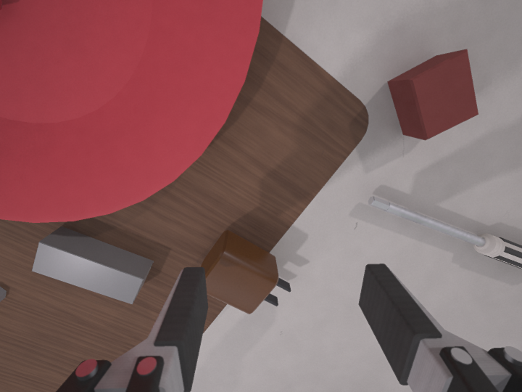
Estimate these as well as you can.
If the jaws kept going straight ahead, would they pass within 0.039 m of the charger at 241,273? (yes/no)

yes

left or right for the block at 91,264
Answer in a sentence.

The answer is left.

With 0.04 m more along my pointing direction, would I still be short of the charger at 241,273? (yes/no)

no

